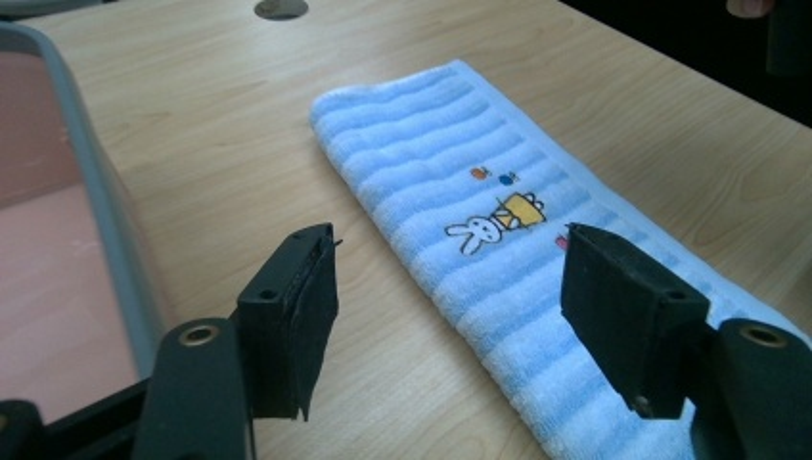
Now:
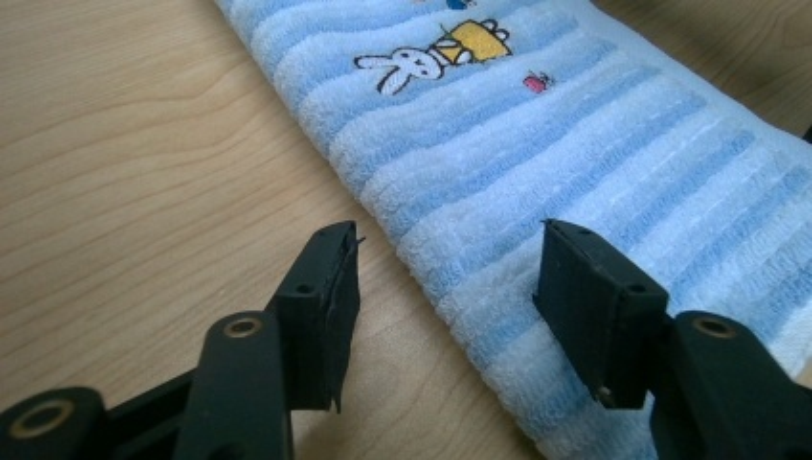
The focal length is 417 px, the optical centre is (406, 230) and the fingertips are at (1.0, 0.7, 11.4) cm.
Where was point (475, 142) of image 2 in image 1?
[527, 288]
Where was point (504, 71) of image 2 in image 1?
[542, 234]
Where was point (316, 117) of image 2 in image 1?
[424, 270]
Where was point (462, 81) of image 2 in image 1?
[515, 243]
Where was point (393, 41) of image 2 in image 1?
[467, 212]
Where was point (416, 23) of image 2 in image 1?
[481, 197]
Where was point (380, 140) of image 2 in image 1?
[468, 289]
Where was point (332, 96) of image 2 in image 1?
[434, 257]
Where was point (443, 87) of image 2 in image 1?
[503, 248]
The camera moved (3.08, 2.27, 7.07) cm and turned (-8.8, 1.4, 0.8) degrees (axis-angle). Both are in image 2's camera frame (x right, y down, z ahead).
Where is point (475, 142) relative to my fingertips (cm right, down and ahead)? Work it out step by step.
In image 1: (527, 288)
Lens distortion: small
Without the rotation = (527, 288) rotated by (8.8, -1.4, -0.8) degrees = (515, 222)
Disparity in y = 222 - 142 = 80 px
Pixels from centre = 222 - 230 = -8 px
Depth = (focal length * move down - pixels from centre * move ahead) / disparity = (417 * 2.27 - (-8) * 7.07) / 80 = (946.59 - (-56.56)) / 80 = 1003.15 / 80 = 12.5 cm
Right of the camera = (x - centre x) * depth / focal length = (475 - 406) * 12.5 / 417 = 2.1 cm
Down from the camera = (y - centre y) * depth / focal length = (142 - 230) * 12.5 / 417 = -2.6 cm
From the fingertips = (right, down, depth) - fingertips = (2.1, -2.6, 12.5) - (1.0, 0.7, 11.4) = (1.1, -3.3, 1.1) cm
Between the fingers? no
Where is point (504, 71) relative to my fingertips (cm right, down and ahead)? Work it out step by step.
In image 1: (542, 234)
Lens distortion: small
Without the rotation = (542, 234) rotated by (8.8, -1.4, -0.8) degrees = (532, 168)
Disparity in y = 168 - 71 = 97 px
Pixels from centre = 168 - 230 = -62 px
Depth = (focal length * move down - pixels from centre * move ahead) / disparity = (417 * 2.27 - (-62) * 7.07) / 97 = (946.59 - (-438.34)) / 97 = 1384.93 / 97 = 14.3 cm
Right of the camera = (x - centre x) * depth / focal length = (504 - 406) * 14.3 / 417 = 3.4 cm
Down from the camera = (y - centre y) * depth / focal length = (71 - 230) * 14.3 / 417 = -5.5 cm
From the fingertips = (right, down, depth) - fingertips = (3.4, -5.5, 14.3) - (1.0, 0.7, 11.4) = (2.4, -6.2, 2.9) cm
Between the fingers? no
